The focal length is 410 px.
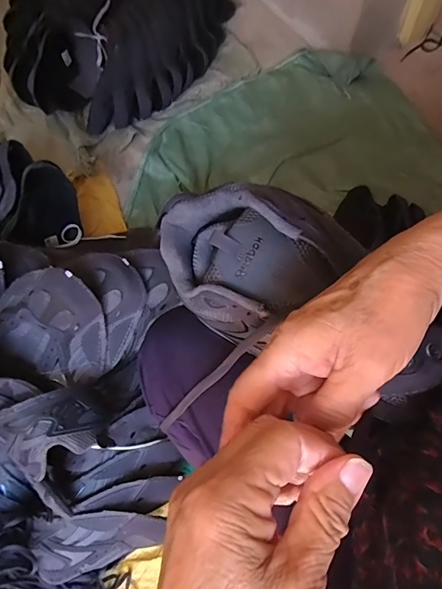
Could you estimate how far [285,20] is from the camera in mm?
1175

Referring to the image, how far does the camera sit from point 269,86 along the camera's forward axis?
109.6cm

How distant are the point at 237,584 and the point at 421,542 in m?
0.152

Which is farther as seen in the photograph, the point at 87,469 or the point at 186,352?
the point at 87,469

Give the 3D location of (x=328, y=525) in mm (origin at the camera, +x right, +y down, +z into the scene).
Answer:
(44, 94, 157)

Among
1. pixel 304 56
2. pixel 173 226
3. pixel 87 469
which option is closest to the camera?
pixel 173 226

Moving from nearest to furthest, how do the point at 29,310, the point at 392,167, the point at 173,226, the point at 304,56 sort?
1. the point at 173,226
2. the point at 29,310
3. the point at 392,167
4. the point at 304,56

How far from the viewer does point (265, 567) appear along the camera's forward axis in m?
0.145

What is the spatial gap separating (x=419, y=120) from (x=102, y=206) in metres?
0.830

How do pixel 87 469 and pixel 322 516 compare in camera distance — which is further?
pixel 87 469

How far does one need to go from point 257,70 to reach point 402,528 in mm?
1128

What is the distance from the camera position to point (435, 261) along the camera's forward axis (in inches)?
7.88

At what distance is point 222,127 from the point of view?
3.538 ft

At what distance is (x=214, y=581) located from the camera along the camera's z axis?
137 mm

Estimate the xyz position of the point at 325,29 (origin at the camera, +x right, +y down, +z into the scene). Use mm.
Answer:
(275, -682, 1130)

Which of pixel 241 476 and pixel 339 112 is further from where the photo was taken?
pixel 339 112

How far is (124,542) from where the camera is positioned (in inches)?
23.74

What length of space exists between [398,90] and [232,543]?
1.224m

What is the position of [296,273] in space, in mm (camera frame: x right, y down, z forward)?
(57, -14, 308)

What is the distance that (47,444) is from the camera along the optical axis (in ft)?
1.657

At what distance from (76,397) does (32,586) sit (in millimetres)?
320

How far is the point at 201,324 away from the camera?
0.375 m

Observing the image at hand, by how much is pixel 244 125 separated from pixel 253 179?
179 mm
